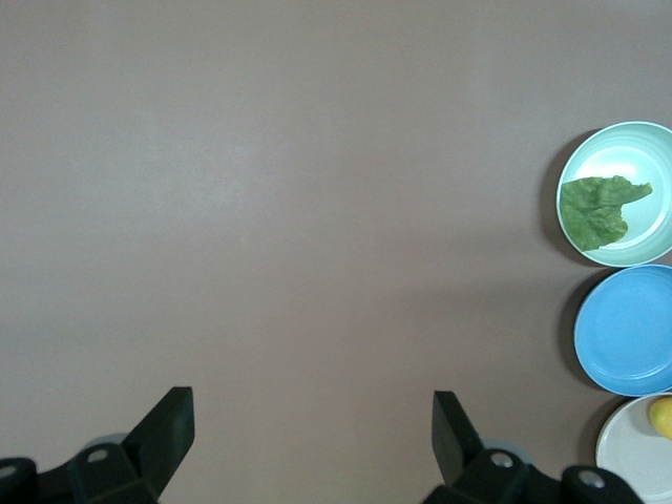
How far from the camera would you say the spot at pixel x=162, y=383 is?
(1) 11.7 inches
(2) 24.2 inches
(2) 24.2 inches
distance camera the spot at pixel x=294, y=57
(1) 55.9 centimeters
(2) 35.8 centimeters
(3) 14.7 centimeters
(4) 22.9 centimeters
(1) 55.9 centimeters
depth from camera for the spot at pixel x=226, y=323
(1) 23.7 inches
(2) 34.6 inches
(1) 23.7 inches
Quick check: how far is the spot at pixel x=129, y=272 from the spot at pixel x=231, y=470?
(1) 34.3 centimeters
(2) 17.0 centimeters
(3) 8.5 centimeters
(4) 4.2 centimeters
(1) 34.3 centimeters
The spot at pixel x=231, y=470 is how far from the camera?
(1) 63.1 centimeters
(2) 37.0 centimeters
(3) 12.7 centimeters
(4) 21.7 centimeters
(1) 63.1 centimeters
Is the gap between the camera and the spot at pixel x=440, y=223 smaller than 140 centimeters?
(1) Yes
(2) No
(1) Yes
